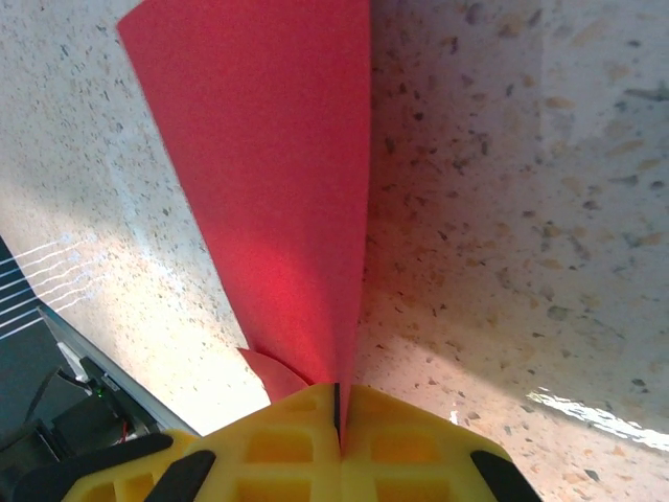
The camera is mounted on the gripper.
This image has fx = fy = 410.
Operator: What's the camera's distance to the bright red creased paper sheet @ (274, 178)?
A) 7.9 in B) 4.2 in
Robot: B) 4.2 in
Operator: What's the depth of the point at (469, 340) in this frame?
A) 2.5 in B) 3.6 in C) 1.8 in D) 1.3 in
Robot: B) 3.6 in
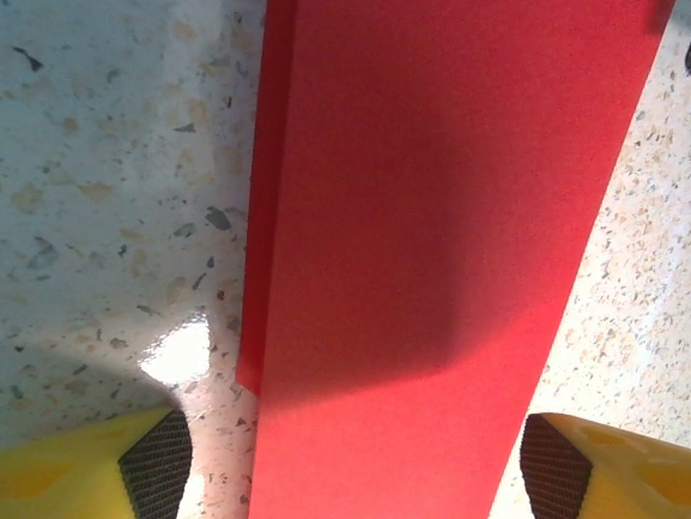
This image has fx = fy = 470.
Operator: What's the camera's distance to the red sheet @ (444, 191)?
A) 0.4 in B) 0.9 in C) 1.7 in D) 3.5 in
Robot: D) 3.5 in
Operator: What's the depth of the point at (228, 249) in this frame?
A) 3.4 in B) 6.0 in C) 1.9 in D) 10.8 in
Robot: A) 3.4 in
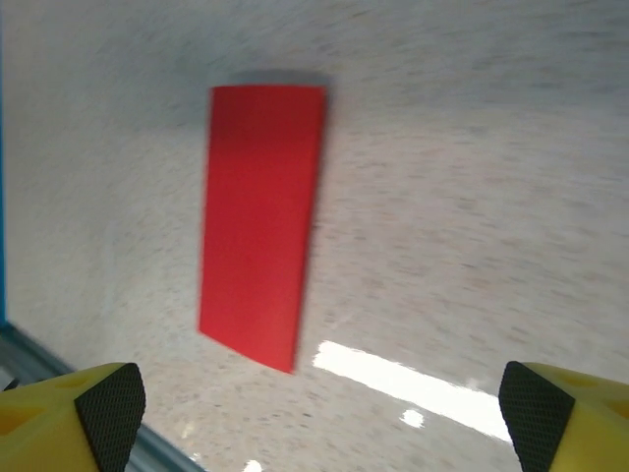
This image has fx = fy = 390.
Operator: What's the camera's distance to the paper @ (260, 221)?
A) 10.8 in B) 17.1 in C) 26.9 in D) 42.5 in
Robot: A) 10.8 in
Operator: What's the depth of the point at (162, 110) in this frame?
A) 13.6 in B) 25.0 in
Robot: A) 13.6 in
